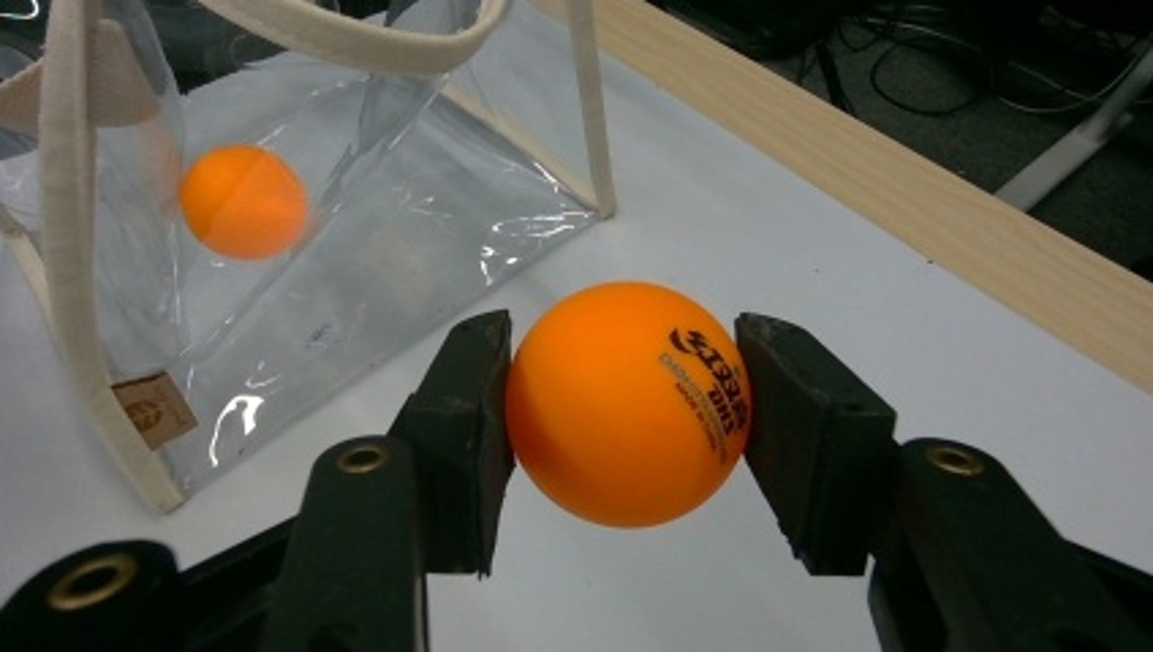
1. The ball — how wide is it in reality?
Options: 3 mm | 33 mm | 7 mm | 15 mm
33 mm
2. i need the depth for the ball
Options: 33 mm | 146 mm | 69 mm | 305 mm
69 mm
